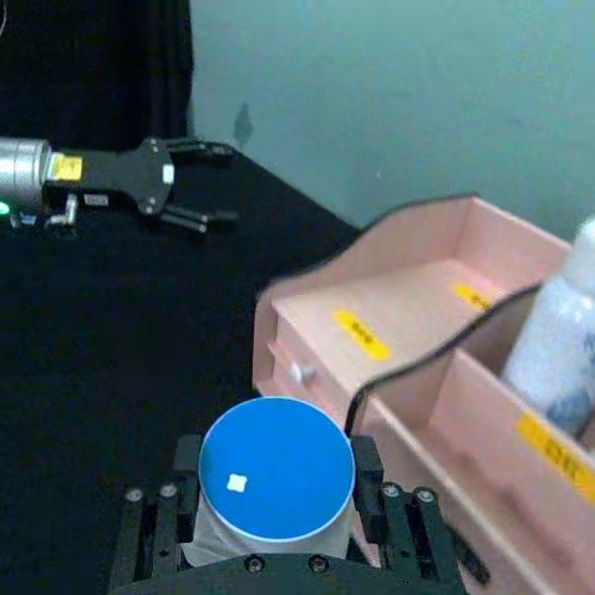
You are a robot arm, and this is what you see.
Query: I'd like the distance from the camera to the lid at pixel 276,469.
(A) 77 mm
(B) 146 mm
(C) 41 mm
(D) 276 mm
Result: (B) 146 mm
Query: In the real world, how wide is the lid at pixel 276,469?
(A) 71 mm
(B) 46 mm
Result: (B) 46 mm
